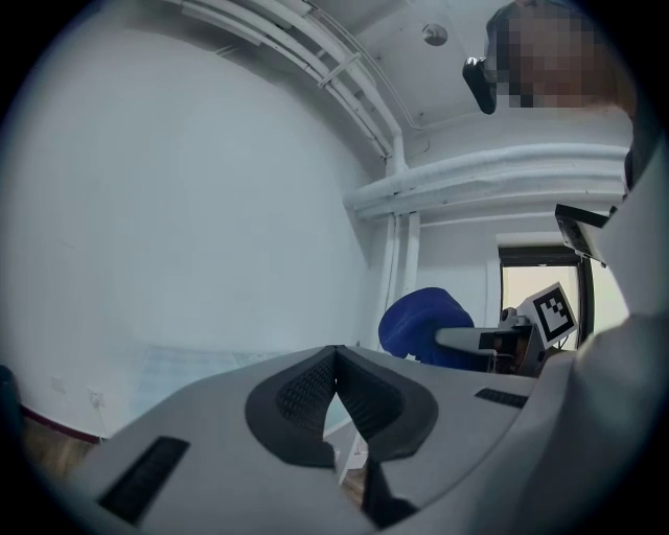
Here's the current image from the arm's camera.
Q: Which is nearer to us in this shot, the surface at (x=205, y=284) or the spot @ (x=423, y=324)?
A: the spot @ (x=423, y=324)
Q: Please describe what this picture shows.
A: The picture shows a fisheye view from a gripper with dark, textured fingers in a white-walled room, with a rounded blue object, overhead pipes and a person whose face is pixelated.
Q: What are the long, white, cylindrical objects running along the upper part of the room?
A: They are pipes.
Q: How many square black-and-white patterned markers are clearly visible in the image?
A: There is one such marker clearly visible.
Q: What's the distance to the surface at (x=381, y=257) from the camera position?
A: 155.2 cm
